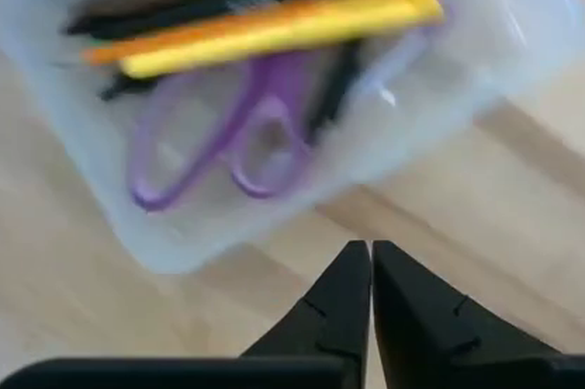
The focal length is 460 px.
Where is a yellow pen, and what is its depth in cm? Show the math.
Pixel: (388, 4)
Opposite edges: (282, 4), (293, 48)
Size in the image = √((293 - 282)² + (48 - 4)²) = 45 px
Actual size ≈ 1.9 cm
Distance = focal length × actual size / size in the image = 460 × 1.9 / 45 = 19.4 cm
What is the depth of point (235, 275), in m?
0.224
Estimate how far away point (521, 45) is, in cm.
22.9
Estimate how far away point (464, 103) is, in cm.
22.8
